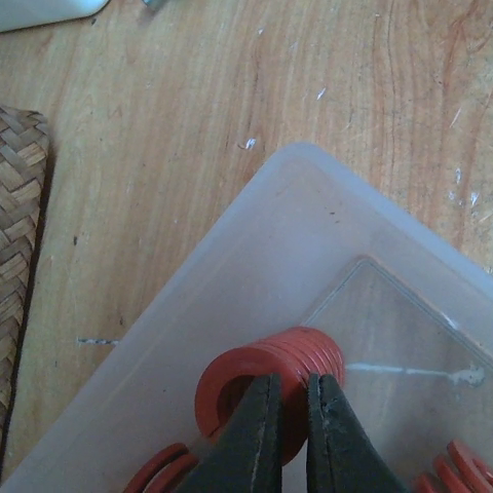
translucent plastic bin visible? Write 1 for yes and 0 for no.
1
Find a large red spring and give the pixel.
(x=276, y=356)
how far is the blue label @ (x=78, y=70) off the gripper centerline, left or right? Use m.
I can't find the blue label in this picture.
